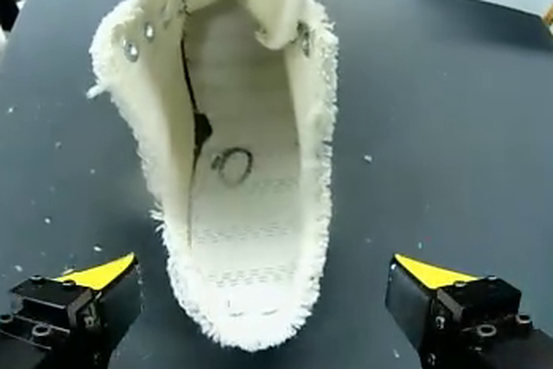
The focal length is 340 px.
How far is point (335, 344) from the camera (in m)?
0.16
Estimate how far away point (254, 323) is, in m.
0.12
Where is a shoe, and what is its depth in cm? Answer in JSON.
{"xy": [236, 121], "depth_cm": 20.5}
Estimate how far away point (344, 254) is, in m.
0.18
